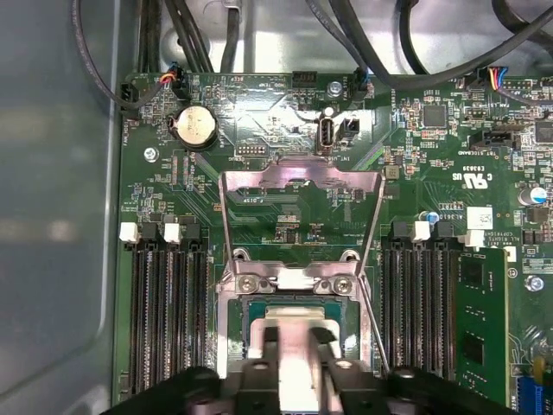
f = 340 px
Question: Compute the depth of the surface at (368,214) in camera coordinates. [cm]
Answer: 17.4cm.

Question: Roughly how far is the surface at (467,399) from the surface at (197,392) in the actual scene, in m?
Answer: 0.074m.

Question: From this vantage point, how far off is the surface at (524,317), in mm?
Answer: 170mm.

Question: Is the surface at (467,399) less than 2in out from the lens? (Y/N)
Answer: N.

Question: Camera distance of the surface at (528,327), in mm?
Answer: 170mm.

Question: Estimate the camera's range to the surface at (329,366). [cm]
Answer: 11.4cm.

